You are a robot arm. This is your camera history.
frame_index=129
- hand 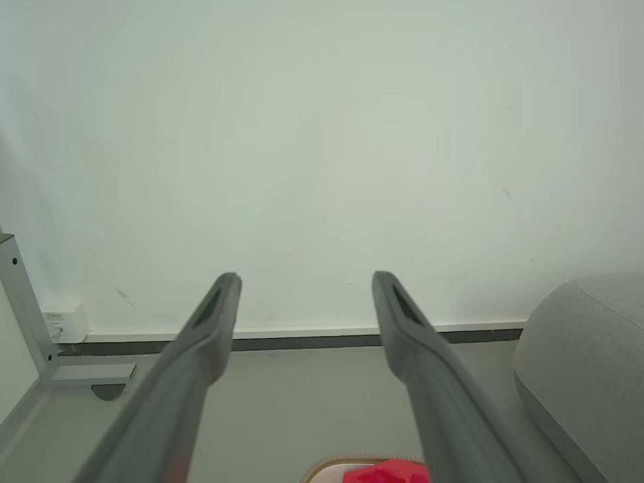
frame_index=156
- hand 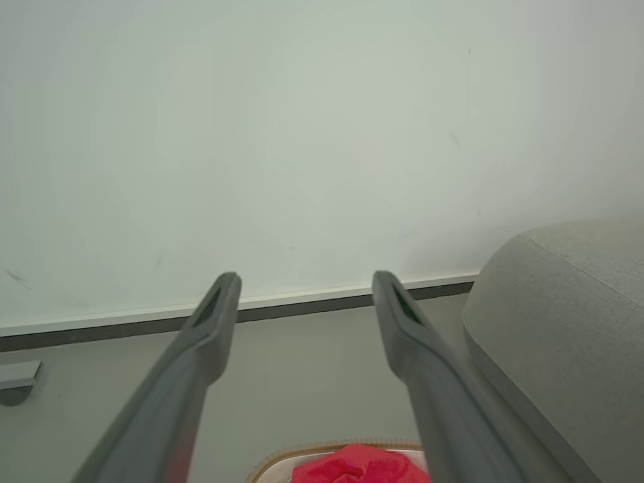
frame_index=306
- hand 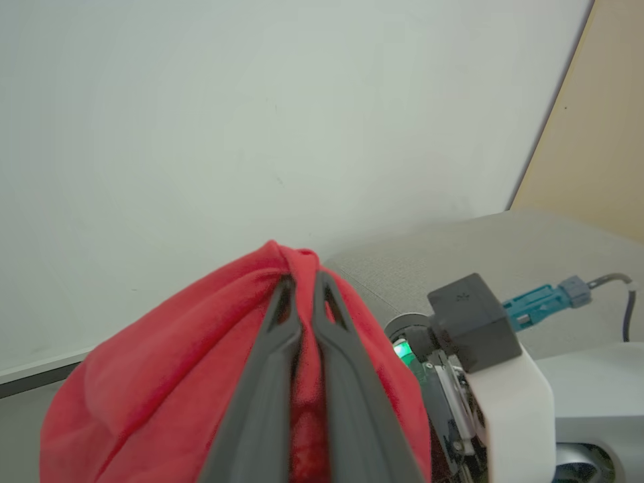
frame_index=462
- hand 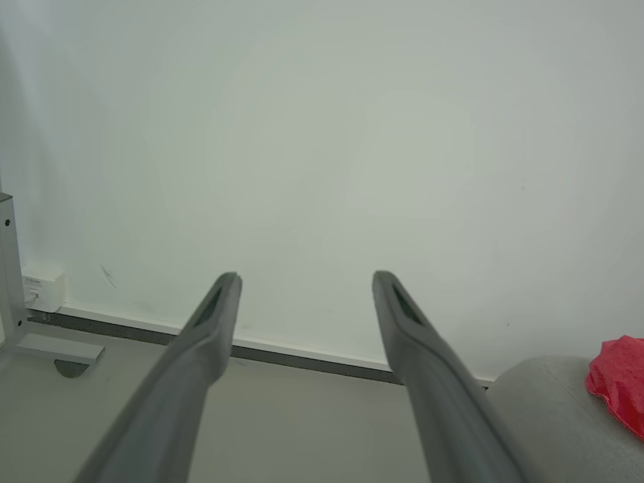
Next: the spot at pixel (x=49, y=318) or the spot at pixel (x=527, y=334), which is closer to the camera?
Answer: spot at pixel (x=49, y=318)
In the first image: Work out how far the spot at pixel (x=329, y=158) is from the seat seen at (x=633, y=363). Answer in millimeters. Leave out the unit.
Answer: 594
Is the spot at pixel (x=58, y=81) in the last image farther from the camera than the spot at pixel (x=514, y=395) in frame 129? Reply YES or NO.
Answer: NO
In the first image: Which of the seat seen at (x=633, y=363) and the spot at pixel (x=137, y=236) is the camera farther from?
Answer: spot at pixel (x=137, y=236)
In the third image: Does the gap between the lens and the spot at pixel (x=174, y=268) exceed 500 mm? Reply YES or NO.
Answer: YES
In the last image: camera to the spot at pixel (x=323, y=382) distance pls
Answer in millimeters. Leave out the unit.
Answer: 848
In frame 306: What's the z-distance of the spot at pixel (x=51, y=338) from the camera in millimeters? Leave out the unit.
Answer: 609
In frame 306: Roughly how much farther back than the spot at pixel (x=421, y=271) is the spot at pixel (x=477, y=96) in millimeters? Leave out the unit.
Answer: 520
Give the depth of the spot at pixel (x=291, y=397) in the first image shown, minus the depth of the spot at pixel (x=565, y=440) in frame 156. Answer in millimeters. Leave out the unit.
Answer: 233
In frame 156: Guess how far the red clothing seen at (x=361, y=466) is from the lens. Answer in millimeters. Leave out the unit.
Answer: 364
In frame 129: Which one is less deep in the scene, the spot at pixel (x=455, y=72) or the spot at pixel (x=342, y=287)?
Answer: spot at pixel (x=455, y=72)
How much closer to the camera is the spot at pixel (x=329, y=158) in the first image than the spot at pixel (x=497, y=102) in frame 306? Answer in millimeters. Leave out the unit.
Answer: 574
